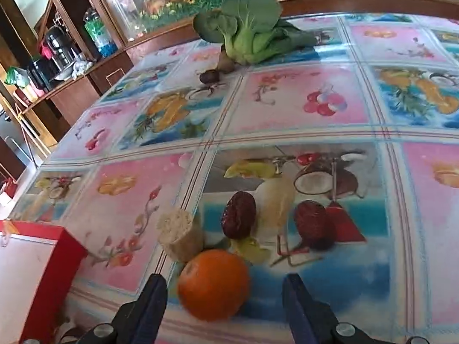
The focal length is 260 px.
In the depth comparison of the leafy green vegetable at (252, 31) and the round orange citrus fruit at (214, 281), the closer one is the round orange citrus fruit.
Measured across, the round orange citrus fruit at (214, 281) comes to 3.1 centimeters.
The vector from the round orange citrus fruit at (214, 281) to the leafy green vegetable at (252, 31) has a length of 29.0 centimeters.
